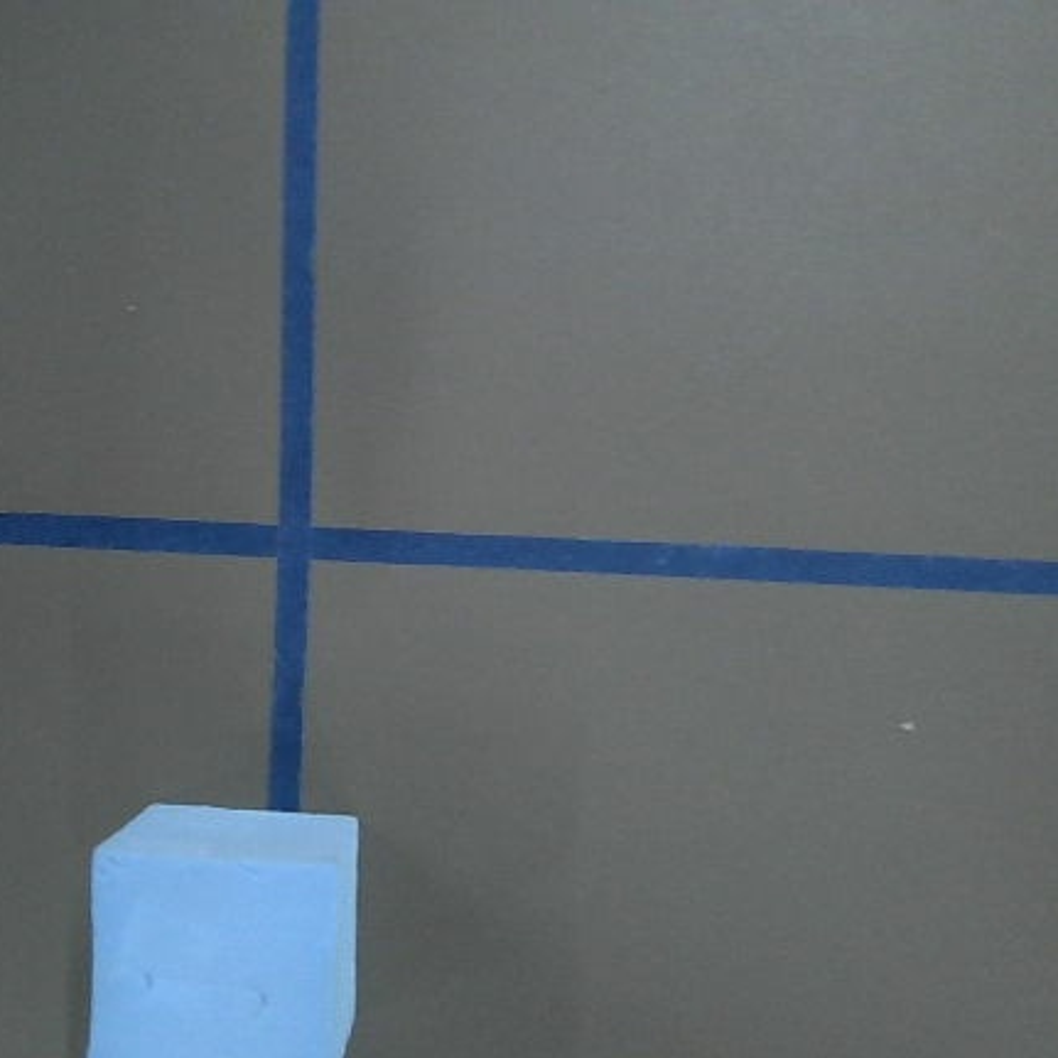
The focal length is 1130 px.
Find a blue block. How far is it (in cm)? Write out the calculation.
Pixel: (219, 907)
Edges: (94, 953), (355, 960)
Size in the image = √((355 − 94)² + (960 − 953)²) = 261 px
True size ≈ 6.3 cm
Distance from the camera = focal length × true size / size in the image = 1130 × 6.3 / 261 = 27.3 cm
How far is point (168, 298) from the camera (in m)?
0.34
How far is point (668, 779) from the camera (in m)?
0.33
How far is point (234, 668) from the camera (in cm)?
33.7
